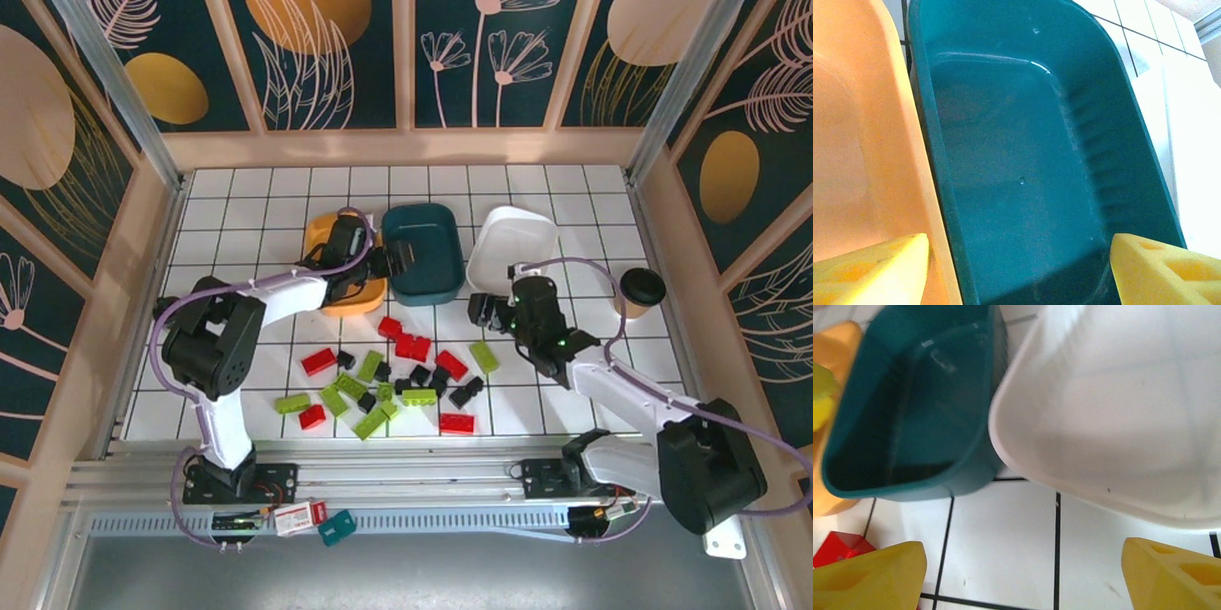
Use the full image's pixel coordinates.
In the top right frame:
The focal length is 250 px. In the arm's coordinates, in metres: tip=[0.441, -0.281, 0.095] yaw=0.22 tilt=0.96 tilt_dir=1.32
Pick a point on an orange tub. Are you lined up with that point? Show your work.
Orange tub: at (857, 127)
Going straight down, the gripper lands at: (950, 246)
Error right in the image ≈ -0.062 m
Error up in the image ≈ 0.064 m
Image right, in the arm's axes = (cos(yaw), sin(yaw)) = (cos(0.22), sin(0.22)) = (0.976, 0.218)
Image up, in the arm's axes = (-sin(yaw), cos(yaw)) = (-0.218, 0.976)
Move = error right × image right + error up × image up = -0.062 × (0.976, 0.218) + 0.064 × (-0.218, 0.976) = (-0.074, 0.049) m
New position = tip + move = (0.441, -0.281) + (-0.074, 0.049) = (0.367, -0.232) m
Length of the move = √((-0.074)² + 0.049²) = 0.089 m
Lined up (within 0.02 m)? 0.089 ≥ 0.02, so no
